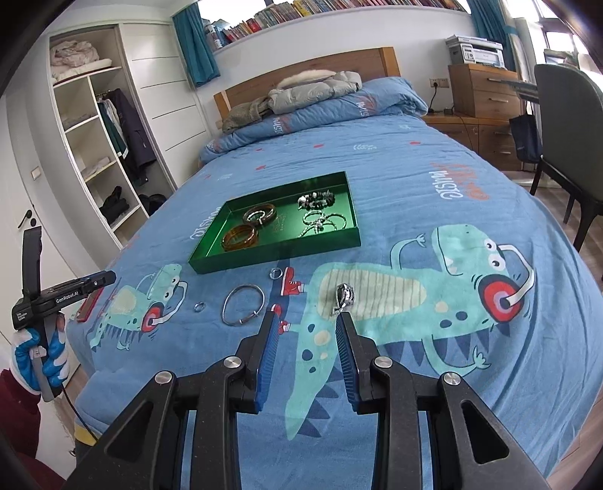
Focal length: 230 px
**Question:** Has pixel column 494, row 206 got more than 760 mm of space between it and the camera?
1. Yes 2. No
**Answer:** 2.

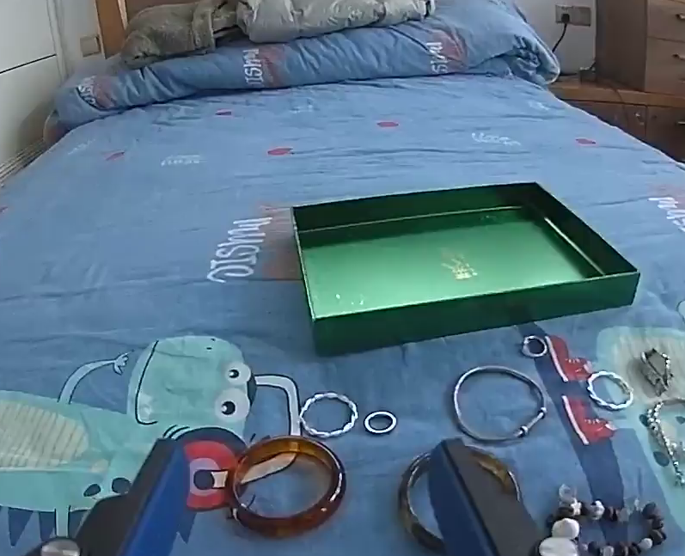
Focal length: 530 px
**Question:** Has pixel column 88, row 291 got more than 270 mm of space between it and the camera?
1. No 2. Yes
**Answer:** 2.

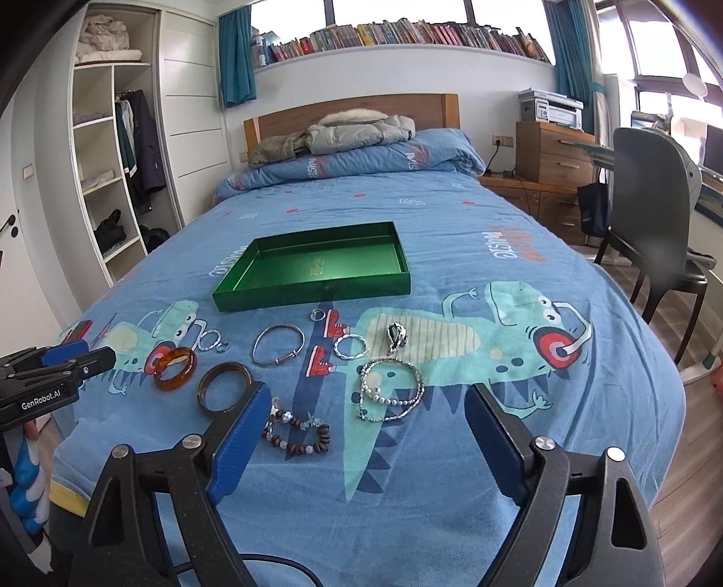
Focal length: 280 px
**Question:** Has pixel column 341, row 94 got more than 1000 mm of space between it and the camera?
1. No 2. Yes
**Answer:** 2.

